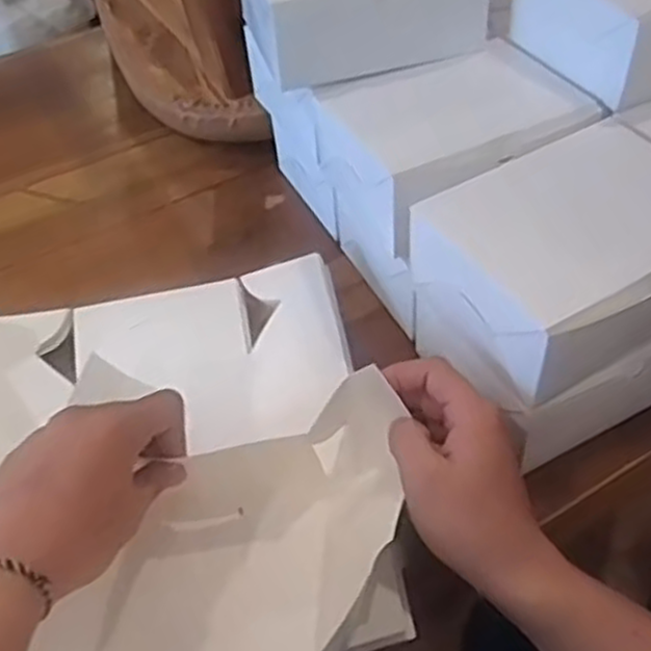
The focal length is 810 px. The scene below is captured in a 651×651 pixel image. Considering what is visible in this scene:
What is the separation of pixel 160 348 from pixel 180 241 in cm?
13.6

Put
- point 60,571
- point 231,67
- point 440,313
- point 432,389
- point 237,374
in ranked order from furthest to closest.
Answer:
point 231,67, point 237,374, point 440,313, point 432,389, point 60,571

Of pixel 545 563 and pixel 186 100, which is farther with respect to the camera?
pixel 186 100

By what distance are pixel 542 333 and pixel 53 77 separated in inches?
27.90

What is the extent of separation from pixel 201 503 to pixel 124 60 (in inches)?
19.73

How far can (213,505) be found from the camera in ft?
1.660

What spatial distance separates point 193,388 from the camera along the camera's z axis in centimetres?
56.6

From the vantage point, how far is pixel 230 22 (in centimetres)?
66.4

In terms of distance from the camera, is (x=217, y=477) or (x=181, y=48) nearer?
(x=217, y=477)

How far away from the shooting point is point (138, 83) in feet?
2.603

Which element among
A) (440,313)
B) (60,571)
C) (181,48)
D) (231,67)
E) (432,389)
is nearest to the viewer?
(60,571)

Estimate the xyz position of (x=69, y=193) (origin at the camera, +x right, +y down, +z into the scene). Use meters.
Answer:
(-0.231, -0.120, 0.740)

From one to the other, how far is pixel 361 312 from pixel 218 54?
267 mm

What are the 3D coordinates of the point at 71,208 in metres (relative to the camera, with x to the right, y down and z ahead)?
(-0.226, -0.106, 0.729)

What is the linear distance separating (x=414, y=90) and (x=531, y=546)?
0.341m

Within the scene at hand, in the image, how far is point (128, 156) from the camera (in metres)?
0.766

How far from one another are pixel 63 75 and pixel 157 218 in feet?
1.011

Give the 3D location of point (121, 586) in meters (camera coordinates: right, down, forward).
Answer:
(-0.115, 0.146, 0.478)

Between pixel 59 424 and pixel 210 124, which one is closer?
pixel 59 424

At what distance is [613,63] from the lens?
20.14 inches

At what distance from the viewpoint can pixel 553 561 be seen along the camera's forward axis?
0.409 m

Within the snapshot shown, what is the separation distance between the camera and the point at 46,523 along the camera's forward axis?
38.0 cm

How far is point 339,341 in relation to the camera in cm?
57.2
